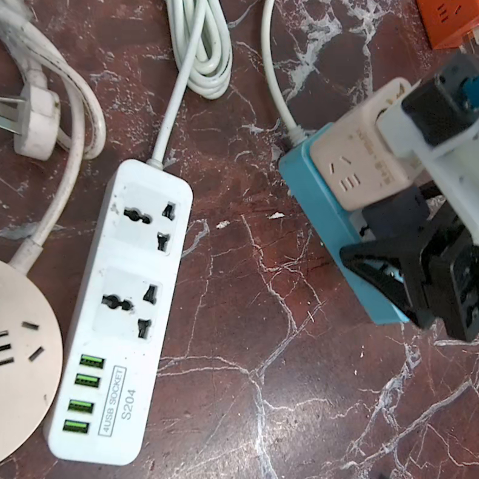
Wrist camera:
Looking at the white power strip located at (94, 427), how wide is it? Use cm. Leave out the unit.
5.0

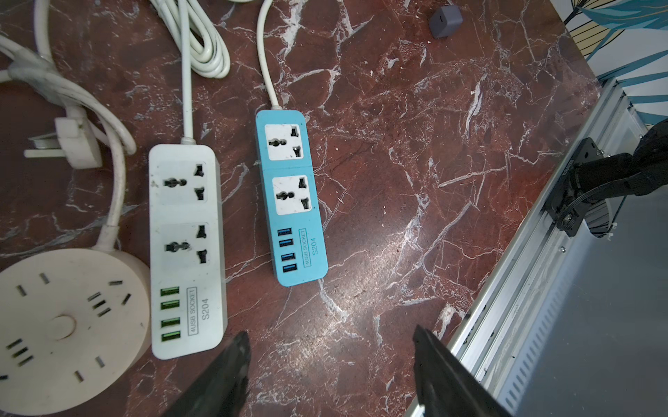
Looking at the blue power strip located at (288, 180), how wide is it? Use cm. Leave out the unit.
4.9

